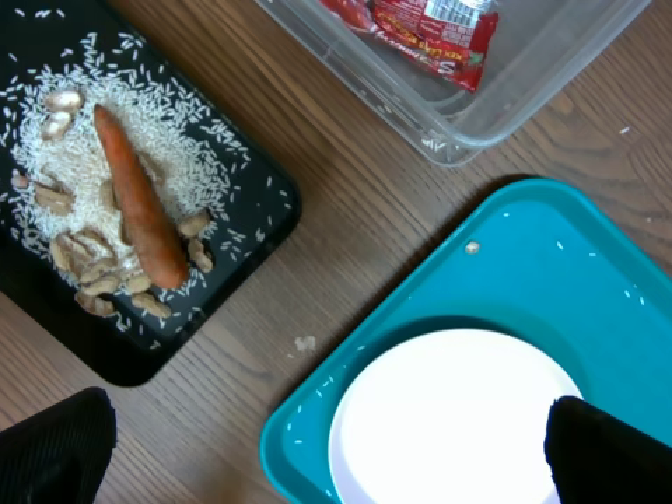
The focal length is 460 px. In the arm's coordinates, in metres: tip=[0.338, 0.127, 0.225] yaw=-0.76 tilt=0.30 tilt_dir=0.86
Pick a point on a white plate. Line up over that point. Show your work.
White plate: at (440, 419)
Where the gripper would land: (336, 251)
Error right in the image: about 0.078 m
Error up in the image: about -0.122 m
Image right, in the arm's axes = (cos(yaw), sin(yaw)) = (cos(-0.76), sin(-0.76)) = (0.725, -0.689)
Image up, in the arm's axes = (-sin(yaw), cos(yaw)) = (0.689, 0.725)
Move = error right * image right + error up * image up = 0.078 * (0.725, -0.689) + (-0.122) * (0.689, 0.725) = (-0.028, -0.142) m
Target = tip + move = (0.338, 0.127) + (-0.028, -0.142) = (0.310, -0.015) m
Length of the move = sqrt((-0.028)^2 + (-0.142)^2) = 0.145 m
Lined up to begin with (within 0.02 m)? 0.145 >= 0.02, so no
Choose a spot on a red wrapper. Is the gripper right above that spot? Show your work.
Red wrapper: at (440, 30)
Where the gripper would land: (336, 251)
Error right in the image: about 0.061 m
Error up in the image: about 0.141 m
Image right, in the arm's axes = (cos(yaw), sin(yaw)) = (cos(-0.76), sin(-0.76)) = (0.725, -0.689)
Image up, in the arm's axes = (-sin(yaw), cos(yaw)) = (0.689, 0.725)
Move = error right * image right + error up * image up = 0.061 * (0.725, -0.689) + 0.141 * (0.689, 0.725) = (0.141, 0.060) m
Target = tip + move = (0.338, 0.127) + (0.141, 0.060) = (0.479, 0.187) m
Length of the move = sqrt(0.141^2 + 0.060^2) = 0.153 m
Lined up (within 0.02 m)? 0.153 >= 0.02, so no
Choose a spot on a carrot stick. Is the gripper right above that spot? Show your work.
Carrot stick: at (154, 238)
Where the gripper would land: (336, 251)
Error right in the image: about -0.120 m
Error up in the image: about 0.010 m
Image right, in the arm's axes = (cos(yaw), sin(yaw)) = (cos(-0.76), sin(-0.76)) = (0.725, -0.689)
Image up, in the arm's axes = (-sin(yaw), cos(yaw)) = (0.689, 0.725)
Move = error right * image right + error up * image up = -0.120 * (0.725, -0.689) + 0.010 * (0.689, 0.725) = (-0.080, 0.090) m
Target = tip + move = (0.338, 0.127) + (-0.080, 0.090) = (0.258, 0.217) m
Length of the move = sqrt((-0.080)^2 + 0.090^2) = 0.120 m
Lined up (within 0.02 m)? 0.120 >= 0.02, so no
